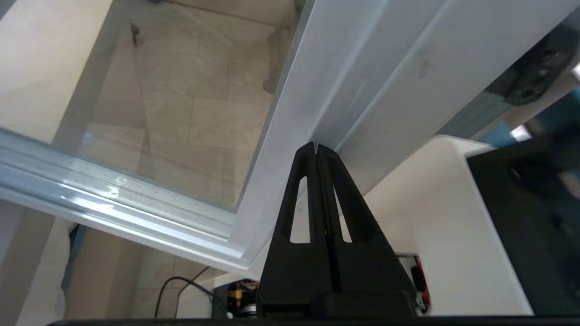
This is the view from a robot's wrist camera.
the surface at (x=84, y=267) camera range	71.6 cm.
